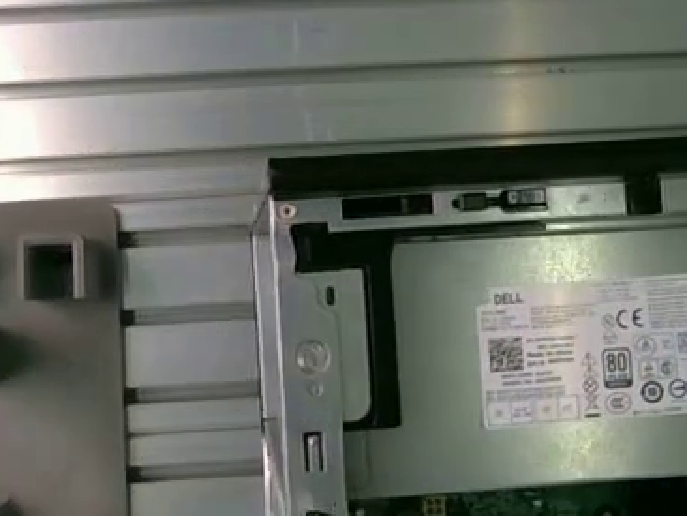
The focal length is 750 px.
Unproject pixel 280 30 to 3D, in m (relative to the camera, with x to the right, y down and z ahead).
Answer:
(-0.033, -0.117, 0.385)

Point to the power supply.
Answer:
(417, 423)

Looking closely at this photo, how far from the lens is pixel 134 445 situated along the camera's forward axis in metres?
0.36

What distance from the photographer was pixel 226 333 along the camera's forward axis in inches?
14.72

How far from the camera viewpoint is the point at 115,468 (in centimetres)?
35.6

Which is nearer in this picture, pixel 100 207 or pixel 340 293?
pixel 340 293

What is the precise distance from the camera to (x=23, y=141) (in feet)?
1.19

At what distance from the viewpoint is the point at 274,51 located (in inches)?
15.13

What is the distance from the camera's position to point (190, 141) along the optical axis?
1.232 ft

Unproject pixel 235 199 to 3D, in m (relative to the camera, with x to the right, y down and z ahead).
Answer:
(-0.055, -0.030, 0.378)

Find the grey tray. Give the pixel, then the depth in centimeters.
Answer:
[70, 430], 35.3 centimeters

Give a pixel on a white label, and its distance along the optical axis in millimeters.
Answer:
(609, 349), 237 millimeters

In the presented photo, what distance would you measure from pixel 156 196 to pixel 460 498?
0.699 ft

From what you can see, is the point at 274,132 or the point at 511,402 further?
the point at 274,132

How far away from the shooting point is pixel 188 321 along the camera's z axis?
0.37m

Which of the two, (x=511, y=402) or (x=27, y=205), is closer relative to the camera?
(x=511, y=402)

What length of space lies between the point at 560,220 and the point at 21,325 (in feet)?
0.85

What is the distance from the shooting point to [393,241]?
22.3 cm

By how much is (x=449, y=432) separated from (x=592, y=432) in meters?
0.04

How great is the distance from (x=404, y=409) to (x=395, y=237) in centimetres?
5.2
